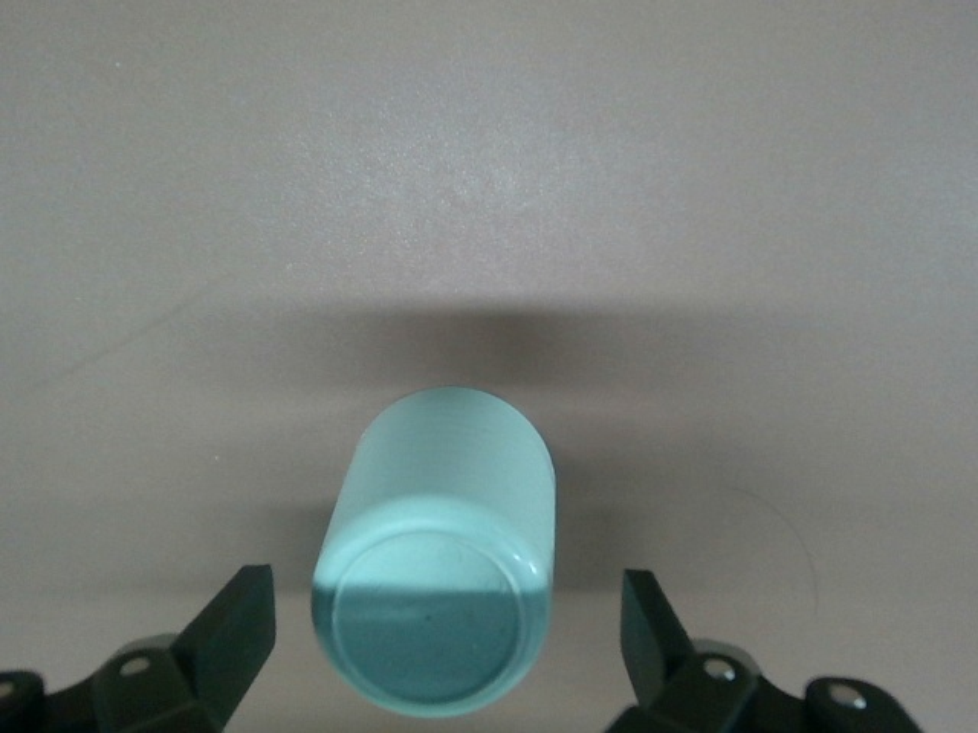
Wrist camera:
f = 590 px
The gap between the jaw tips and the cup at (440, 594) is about 3 cm.
